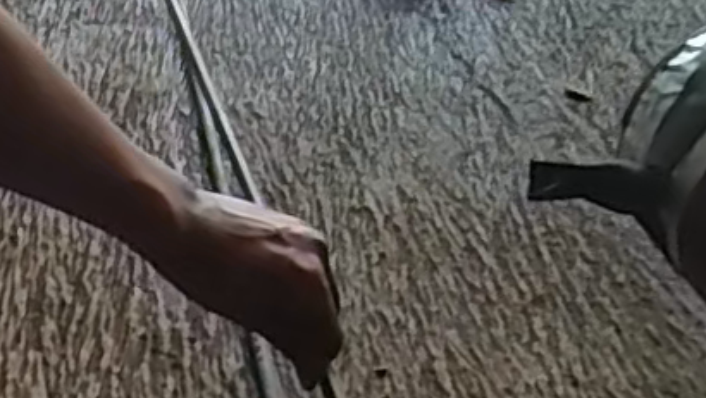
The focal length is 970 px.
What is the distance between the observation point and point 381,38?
109.2cm

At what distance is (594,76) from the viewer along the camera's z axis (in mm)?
1084

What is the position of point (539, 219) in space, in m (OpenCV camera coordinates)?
(0.164, 0.018, 0.895)

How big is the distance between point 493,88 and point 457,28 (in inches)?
4.39

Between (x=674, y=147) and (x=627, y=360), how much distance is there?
0.457 m

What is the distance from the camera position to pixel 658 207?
1.227ft

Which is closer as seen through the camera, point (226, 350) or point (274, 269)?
point (274, 269)

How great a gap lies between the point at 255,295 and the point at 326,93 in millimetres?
488

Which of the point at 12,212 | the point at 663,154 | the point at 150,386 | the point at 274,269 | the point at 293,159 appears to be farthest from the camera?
the point at 293,159

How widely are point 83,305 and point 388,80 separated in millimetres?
433

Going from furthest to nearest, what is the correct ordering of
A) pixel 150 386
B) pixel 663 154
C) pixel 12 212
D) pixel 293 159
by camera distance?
pixel 293 159 → pixel 12 212 → pixel 150 386 → pixel 663 154

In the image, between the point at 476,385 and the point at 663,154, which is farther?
the point at 476,385

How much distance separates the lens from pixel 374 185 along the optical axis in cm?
90.6

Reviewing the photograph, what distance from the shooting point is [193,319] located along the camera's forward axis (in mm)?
757

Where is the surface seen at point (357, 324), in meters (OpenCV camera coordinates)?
(0.002, 0.098, 0.773)

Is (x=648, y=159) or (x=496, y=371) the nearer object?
(x=648, y=159)

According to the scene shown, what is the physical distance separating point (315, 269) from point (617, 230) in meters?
0.440

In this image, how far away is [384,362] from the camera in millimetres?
750

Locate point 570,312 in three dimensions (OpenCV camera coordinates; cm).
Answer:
(17.4, 9.1, 82.1)

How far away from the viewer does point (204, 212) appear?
539 millimetres

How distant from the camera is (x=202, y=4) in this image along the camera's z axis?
3.588 ft

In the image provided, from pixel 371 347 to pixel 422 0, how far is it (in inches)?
20.72

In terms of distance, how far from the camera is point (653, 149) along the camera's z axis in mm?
372
